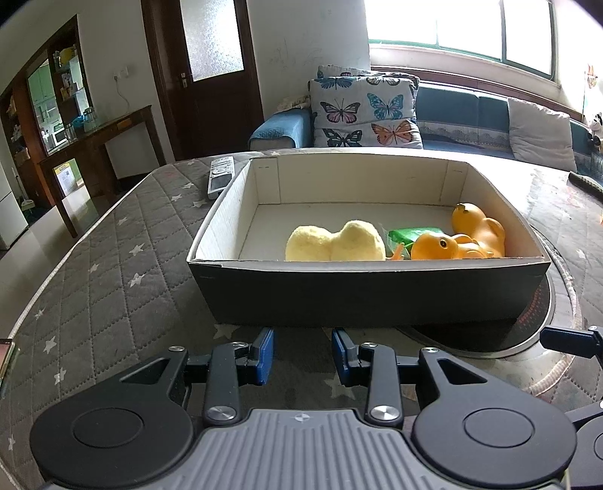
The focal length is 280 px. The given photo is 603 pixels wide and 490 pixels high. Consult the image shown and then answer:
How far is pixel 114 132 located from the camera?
156.4 centimetres

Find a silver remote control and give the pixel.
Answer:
(221, 177)

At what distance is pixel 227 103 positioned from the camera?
1942 millimetres

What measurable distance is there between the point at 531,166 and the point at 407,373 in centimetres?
66.6

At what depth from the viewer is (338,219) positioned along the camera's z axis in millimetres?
329

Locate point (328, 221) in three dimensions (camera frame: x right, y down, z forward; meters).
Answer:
(0.028, -0.051, 0.327)

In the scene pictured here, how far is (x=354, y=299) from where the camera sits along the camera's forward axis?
189 mm

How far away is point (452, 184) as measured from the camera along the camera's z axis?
31.6 centimetres

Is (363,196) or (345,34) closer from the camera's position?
(363,196)

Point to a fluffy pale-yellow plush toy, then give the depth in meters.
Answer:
[334, 242], 0.210 meters

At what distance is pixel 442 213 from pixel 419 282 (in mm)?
198

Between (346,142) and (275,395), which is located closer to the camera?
(275,395)

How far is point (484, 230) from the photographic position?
0.732 feet

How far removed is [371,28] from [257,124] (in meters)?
1.41

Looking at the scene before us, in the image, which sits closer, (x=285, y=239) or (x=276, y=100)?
(x=285, y=239)

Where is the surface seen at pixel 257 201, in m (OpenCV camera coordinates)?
(-0.061, -0.081, 0.354)

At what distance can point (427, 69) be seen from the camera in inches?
69.96

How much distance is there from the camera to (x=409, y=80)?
1.28 metres

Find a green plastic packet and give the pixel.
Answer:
[413,233]

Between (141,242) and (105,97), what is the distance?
260.2 centimetres
